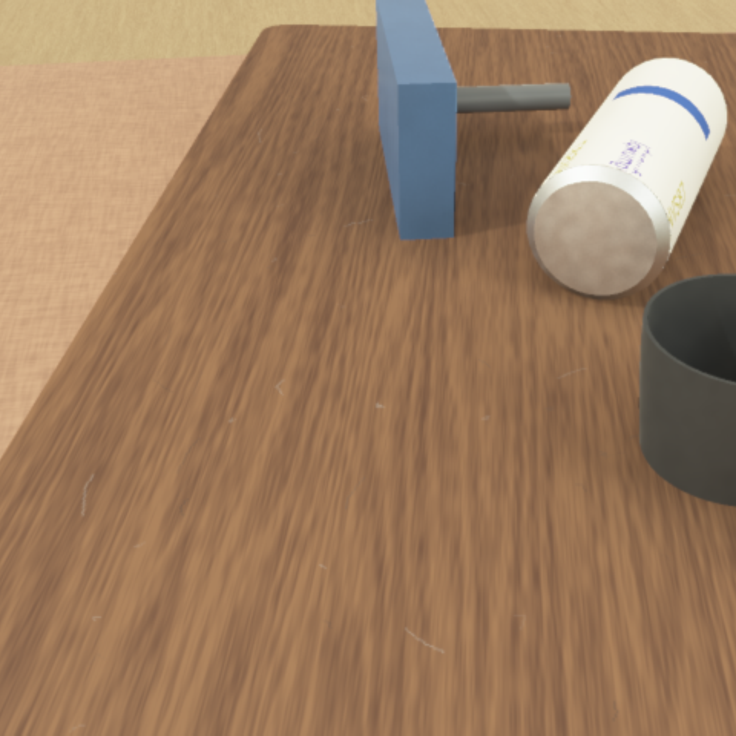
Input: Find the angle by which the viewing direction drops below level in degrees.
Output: Around 34°.
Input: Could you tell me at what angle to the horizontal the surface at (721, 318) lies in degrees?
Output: Around 86°.
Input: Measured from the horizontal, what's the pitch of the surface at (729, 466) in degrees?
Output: Around 84°.
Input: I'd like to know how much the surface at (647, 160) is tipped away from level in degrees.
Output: Around 27°.
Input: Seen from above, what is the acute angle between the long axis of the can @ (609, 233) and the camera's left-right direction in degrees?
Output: Around 65°.
